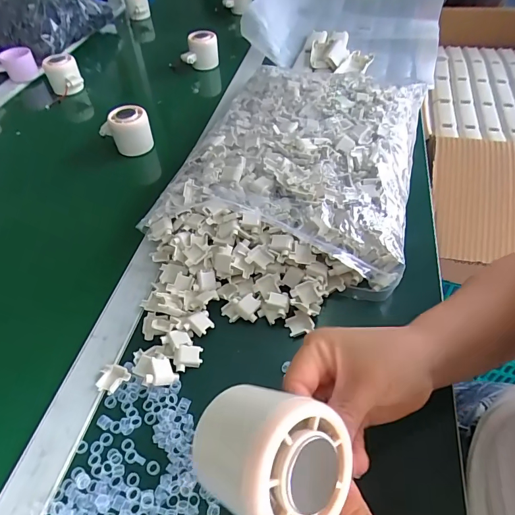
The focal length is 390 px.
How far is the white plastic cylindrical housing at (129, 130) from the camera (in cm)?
58.0
